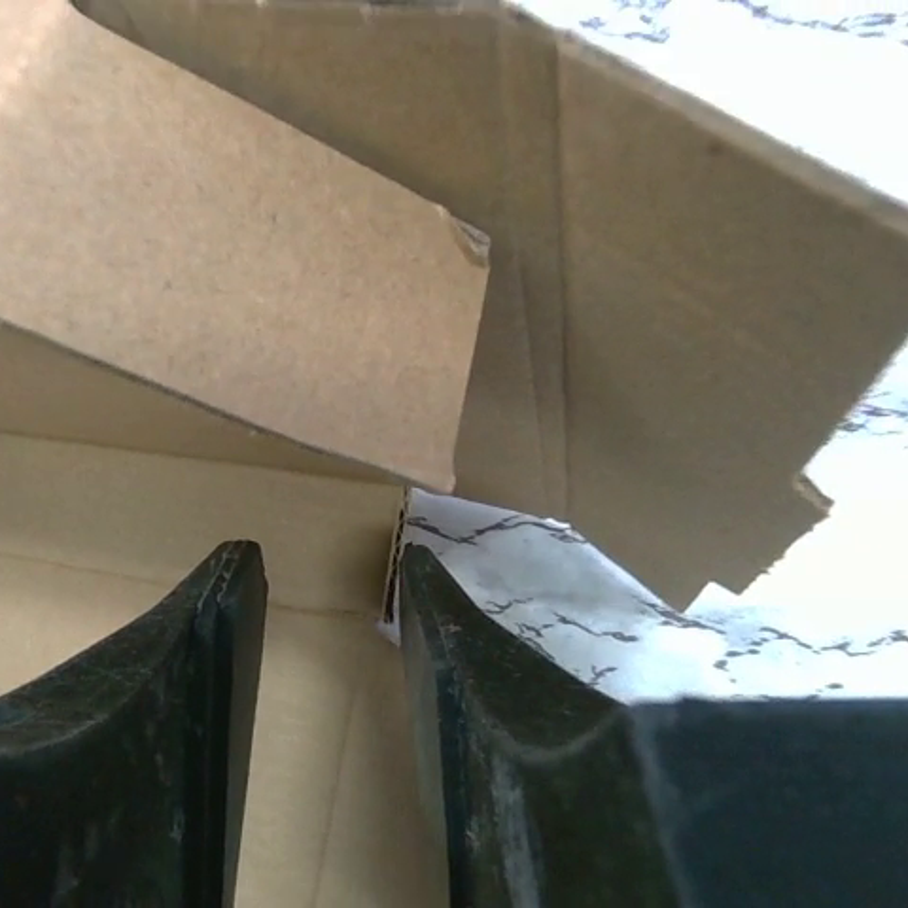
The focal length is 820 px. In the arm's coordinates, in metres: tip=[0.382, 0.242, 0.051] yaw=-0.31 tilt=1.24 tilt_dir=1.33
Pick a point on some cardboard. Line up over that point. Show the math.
Cardboard: at (42, 322)
Spot straight below the gripper: (328, 563)
Offset right in the picture ≈ 0.006 m, ignoring height (the point only appears left of the landing spot because of the viewpoint)
Offset up in the picture ≈ -0.005 m, ignoring height (the point only appears above the landing spot because of the viewpoint)
Picture right, in the arm's axes = (cos(yaw), sin(yaw)) = (cos(-0.31), sin(-0.31)) = (0.952, -0.305)
Picture up, in the arm's axes = (-sin(yaw), cos(yaw)) = (0.305, 0.952)
Move = offset right * picture right + offset up * picture up = 0.006 * (0.952, -0.305) + (-0.005) * (0.305, 0.952) = (0.004, -0.007) m
Goal = tip + move = (0.382, 0.242) + (0.004, -0.007) = (0.386, 0.235) m
Length of the move = sqrt(0.004^2 + (-0.007)^2) = 0.008 m
Lined up before moving (within 0.02 m)? 0.008 < 0.02, so yes
